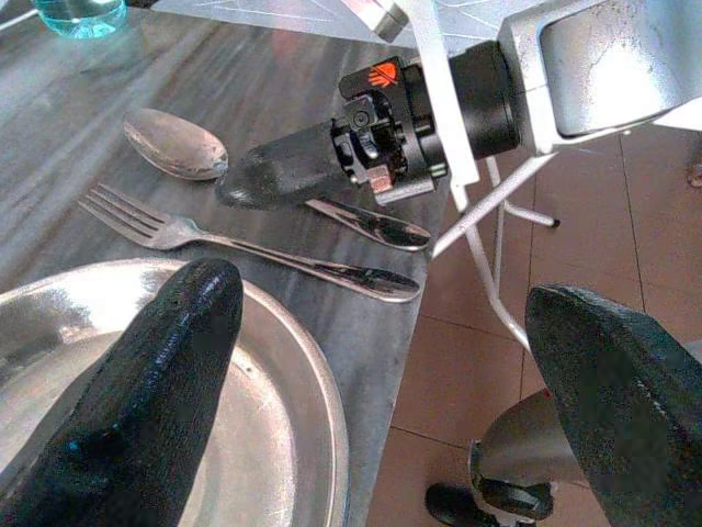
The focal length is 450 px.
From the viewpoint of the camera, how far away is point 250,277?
0.706 feet

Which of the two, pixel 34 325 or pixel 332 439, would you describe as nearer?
pixel 332 439

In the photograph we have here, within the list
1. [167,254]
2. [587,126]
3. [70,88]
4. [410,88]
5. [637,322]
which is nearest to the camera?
[637,322]

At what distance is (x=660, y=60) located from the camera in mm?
123

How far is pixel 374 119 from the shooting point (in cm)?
16.7

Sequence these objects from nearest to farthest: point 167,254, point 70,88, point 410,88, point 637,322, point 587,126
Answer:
point 637,322, point 587,126, point 410,88, point 167,254, point 70,88

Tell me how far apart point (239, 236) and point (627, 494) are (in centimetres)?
19.9

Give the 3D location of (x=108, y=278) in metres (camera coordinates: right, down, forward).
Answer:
(-0.101, 0.007, 0.181)

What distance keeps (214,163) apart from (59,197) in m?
0.086

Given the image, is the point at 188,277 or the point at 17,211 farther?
the point at 17,211

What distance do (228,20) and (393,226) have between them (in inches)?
11.60

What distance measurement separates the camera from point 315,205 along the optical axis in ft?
0.810

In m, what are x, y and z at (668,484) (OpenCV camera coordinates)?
(0.043, 0.031, 0.061)

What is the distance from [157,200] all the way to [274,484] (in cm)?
16.7

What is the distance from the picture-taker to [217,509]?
0.496 ft

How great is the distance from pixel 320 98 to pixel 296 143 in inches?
5.76

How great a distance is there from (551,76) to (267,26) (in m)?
0.335

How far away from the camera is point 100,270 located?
18.0 centimetres

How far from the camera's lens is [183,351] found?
70mm

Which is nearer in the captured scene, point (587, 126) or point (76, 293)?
point (587, 126)

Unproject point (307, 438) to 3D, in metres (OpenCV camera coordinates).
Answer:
(-0.018, 0.065, 0.161)

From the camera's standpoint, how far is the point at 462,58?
0.161 m

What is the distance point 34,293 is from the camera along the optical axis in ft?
0.569
